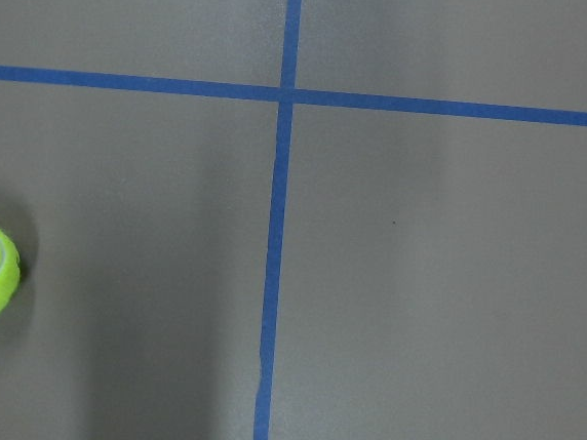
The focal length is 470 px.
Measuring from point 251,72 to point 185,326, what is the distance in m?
0.183

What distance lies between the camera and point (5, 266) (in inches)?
11.29

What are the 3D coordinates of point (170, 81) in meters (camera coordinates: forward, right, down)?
(0.330, -0.086, -0.097)

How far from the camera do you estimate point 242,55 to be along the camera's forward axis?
33.1 centimetres

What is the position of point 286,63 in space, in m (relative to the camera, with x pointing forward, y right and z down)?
(0.332, -0.005, -0.111)

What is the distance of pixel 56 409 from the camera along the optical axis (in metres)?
0.326

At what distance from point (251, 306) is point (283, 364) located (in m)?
0.046

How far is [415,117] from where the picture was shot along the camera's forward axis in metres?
0.334

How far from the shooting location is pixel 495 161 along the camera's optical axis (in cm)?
33.6

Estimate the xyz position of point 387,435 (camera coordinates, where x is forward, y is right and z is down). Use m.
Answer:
(0.332, 0.065, 0.150)

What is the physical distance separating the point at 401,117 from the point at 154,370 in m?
0.246

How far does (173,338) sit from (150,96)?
16.9cm

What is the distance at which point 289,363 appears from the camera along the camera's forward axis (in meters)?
0.330

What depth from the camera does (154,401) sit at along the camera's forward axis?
328mm

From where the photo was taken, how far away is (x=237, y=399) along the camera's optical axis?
1.080 ft

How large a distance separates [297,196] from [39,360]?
0.683 ft

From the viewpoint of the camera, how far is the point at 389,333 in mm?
333

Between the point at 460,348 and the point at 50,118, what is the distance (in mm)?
328
